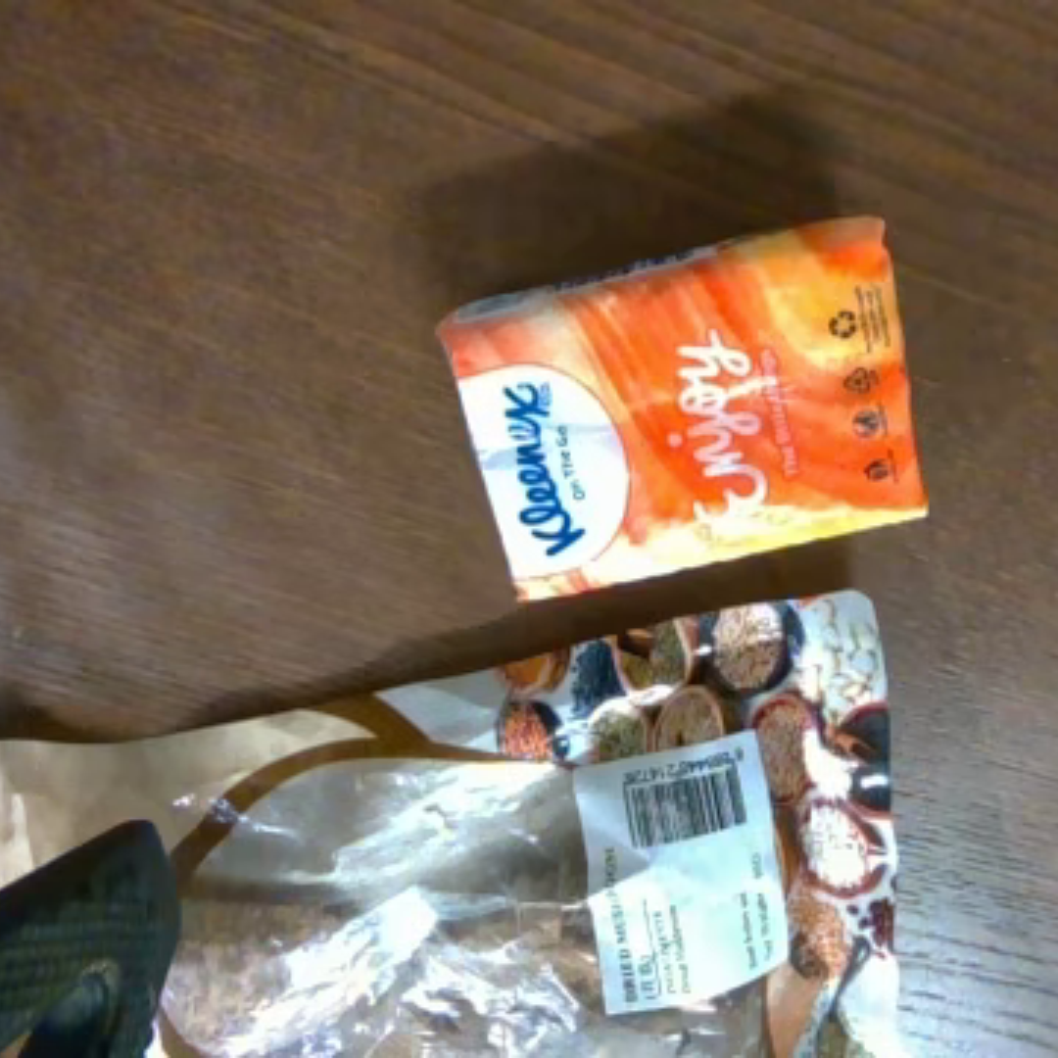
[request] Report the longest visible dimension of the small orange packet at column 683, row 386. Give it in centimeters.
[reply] 7.3 centimeters
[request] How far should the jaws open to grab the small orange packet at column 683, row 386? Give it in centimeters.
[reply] 5.1 centimeters
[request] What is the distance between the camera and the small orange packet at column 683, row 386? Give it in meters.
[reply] 0.158 meters
